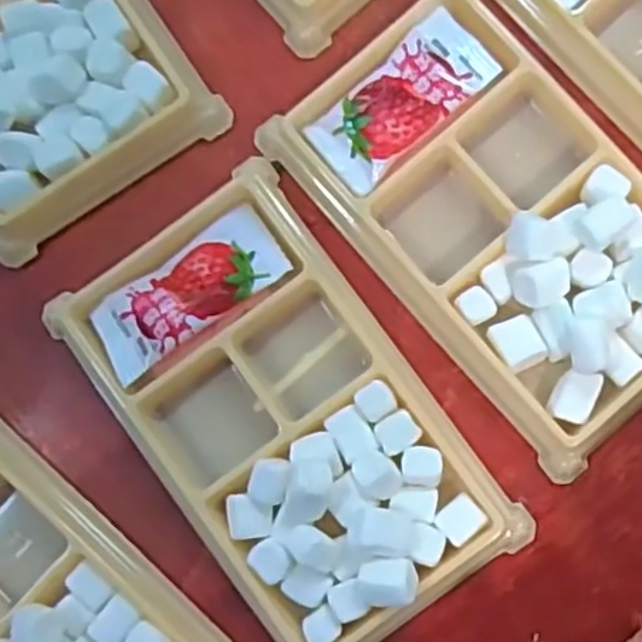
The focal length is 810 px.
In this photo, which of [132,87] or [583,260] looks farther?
[132,87]

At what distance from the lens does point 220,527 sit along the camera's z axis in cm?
22.7

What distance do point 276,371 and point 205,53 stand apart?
0.337 ft

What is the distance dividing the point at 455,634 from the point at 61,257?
16.3cm

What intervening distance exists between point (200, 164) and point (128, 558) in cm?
12.0

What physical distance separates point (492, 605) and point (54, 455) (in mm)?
137

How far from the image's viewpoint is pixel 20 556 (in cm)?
25.2

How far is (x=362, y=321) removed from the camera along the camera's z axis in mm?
233

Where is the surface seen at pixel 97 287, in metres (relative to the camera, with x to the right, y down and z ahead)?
(-0.064, -0.008, 0.247)

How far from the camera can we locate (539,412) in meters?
0.222

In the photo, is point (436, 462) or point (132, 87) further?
point (132, 87)

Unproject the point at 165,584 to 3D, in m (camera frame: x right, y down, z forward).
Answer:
(-0.044, 0.077, 0.235)

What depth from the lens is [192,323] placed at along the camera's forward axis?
0.778 ft

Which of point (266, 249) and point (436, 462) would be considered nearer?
point (436, 462)

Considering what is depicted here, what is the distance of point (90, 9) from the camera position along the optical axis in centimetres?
26.0

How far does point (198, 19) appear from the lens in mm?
270

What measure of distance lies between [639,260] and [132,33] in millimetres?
162

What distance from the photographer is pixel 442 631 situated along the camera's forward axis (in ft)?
0.734

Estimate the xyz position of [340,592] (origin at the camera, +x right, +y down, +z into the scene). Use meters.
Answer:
(0.006, 0.076, 0.219)

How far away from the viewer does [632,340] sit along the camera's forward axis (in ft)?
0.727

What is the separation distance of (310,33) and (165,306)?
0.095 m
